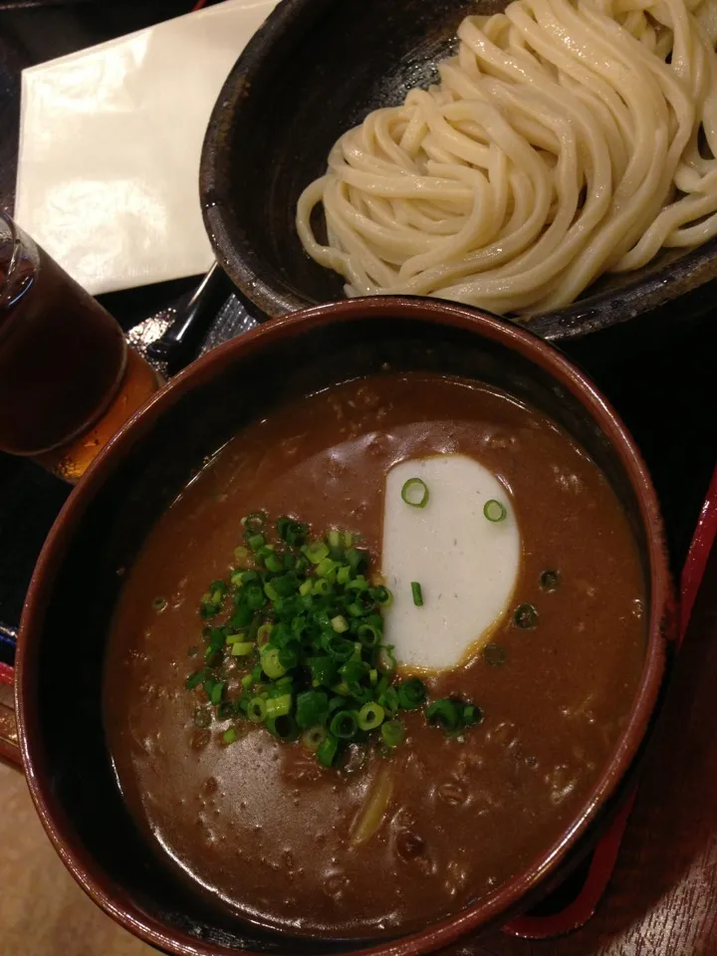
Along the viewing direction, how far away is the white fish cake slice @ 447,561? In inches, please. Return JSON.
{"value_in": 13.5}

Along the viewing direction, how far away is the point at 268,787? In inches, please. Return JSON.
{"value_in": 12.9}

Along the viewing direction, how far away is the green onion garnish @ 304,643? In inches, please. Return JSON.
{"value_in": 13.0}

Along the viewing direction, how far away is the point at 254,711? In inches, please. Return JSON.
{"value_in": 13.0}

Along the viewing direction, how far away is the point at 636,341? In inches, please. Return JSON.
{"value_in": 14.5}

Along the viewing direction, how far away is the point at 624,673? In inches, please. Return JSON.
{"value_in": 12.2}

